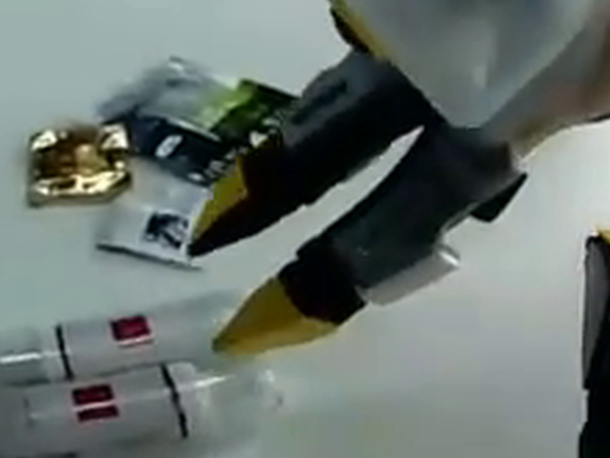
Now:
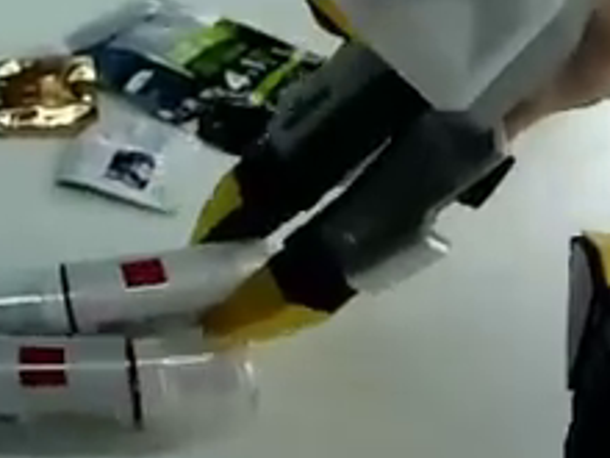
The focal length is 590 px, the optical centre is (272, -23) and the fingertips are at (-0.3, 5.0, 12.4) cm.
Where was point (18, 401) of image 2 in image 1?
[72, 437]
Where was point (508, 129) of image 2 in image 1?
[523, 144]
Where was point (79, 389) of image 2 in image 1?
[127, 419]
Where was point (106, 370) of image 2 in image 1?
[149, 399]
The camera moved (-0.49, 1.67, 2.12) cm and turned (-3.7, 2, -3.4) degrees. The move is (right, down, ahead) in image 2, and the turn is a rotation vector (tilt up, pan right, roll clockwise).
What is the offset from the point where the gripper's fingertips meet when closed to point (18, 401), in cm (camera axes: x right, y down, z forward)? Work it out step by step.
In image 1: (72, 437)
Lens distortion: too large to triangulate
Depth by eye ≈ 13.9 cm
Right of the camera ≈ -8.1 cm
Down from the camera ≈ 13.5 cm
From the fingertips = (right, down, depth) - fingertips = (-8.1, 13.5, 13.9) - (-0.3, 5.0, 12.4) = (-7.8, 8.5, 1.5) cm
Between the fingers? no
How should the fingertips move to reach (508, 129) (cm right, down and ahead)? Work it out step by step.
In image 1: (523, 144)
Lens distortion: too large to triangulate
Depth by eye ≈ 16.8 cm
Right of the camera ≈ 7.3 cm
Down from the camera ≈ 4.7 cm
From the fingertips = (right, down, depth) - fingertips = (7.3, 4.7, 16.8) - (-0.3, 5.0, 12.4) = (7.6, -0.3, 4.4) cm
Between the fingers? no
